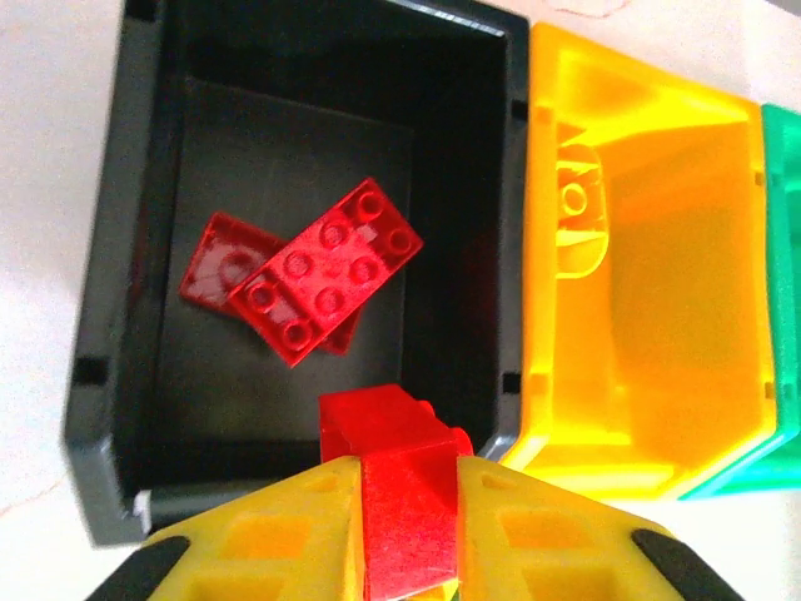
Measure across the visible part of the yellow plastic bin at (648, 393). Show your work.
Real size ≈ 18.0 cm
Edge pixels: (635, 497), (664, 72)
Size in pixels = √((664 - 635)² + (497 - 72)²) = 426 px
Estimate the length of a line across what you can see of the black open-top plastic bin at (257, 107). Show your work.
Real size ≈ 11.7 cm
Edge pixels: (90, 266), (519, 278)
Size in pixels = √((519 - 90)² + (278 - 266)²) = 429 px
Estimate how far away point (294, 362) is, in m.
0.16
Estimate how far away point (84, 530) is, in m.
0.17
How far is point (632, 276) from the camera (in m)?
0.26
